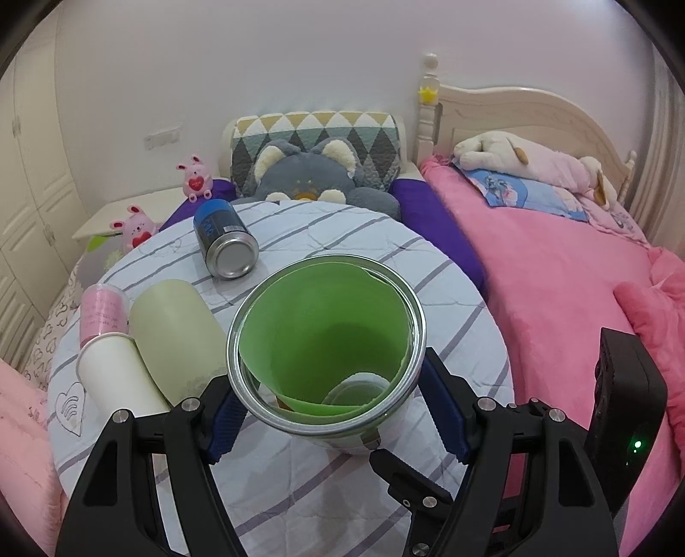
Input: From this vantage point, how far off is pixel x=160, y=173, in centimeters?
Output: About 112.4 cm
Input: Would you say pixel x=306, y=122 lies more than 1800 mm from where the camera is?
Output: No
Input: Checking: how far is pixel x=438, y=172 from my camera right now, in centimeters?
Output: About 95.4 cm
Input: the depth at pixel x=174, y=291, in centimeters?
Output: About 18.6 cm
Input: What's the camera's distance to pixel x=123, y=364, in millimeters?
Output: About 144 mm
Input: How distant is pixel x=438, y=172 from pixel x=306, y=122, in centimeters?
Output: About 56.3 cm
